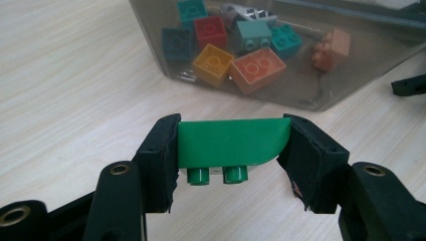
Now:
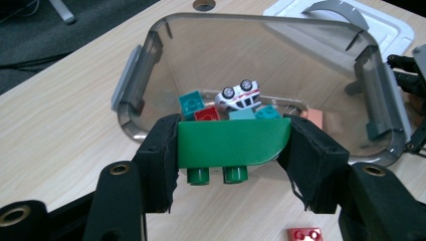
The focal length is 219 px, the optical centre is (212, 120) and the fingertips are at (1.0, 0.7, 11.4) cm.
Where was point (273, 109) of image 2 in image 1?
[290, 29]
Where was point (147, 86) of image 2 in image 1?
out of view
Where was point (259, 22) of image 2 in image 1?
out of view
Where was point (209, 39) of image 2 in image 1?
out of view
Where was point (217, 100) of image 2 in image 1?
[224, 6]
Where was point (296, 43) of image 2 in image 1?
out of view
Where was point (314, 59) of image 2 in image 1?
out of view
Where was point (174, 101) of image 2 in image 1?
[171, 6]
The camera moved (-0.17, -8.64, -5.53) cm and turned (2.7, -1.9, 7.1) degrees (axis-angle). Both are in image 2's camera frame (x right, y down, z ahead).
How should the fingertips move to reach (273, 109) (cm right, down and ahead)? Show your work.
In image 1: (290, 29)
Lens distortion: small
Corrected for the turn = (290, 29) rotated by (-2.7, 1.9, -7.1) degrees = (285, 31)
Disparity in y = 31 - 109 = -78 px
Pixels from centre = 31 - 120 = -89 px
Depth = (focal length · move down - pixels from centre · move ahead) / disparity = (219 · (-8.64) - (-89) · (-5.53)) / (-78) = (-1892.16 - 492.17) / (-78) = -2384.33 / (-78) = 30.6 cm
Right of the camera = (x - centre x) · depth / focal length = (273 - 212) · 30.6 / 219 = 8.5 cm
Down from the camera = (y - centre y) · depth / focal length = (109 - 120) · 30.6 / 219 = -1.5 cm
From the fingertips = (right, down, depth) - fingertips = (8.5, -1.5, 30.6) - (1.0, 0.7, 11.4) = (7.5, -2.2, 19.2) cm
Would the fingertips close on that exact spot? no
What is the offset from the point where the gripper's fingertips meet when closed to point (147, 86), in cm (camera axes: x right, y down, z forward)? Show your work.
In image 1: out of view, so can't triangulate
Depth ≈ 23.3 cm
Right of the camera = (x - centre x) · depth / focal length = (147 - 212) · 23.3 / 219 = -6.9 cm
Down from the camera = (y - centre y) · depth / focal length = (86 - 120) · 23.3 / 219 = -3.6 cm
From the fingertips = (right, down, depth) - fingertips = (-6.9, -3.6, 23.3) - (1.0, 0.7, 11.4) = (-7.9, -4.3, 11.9) cm
Would the fingertips close on that exact spot? no
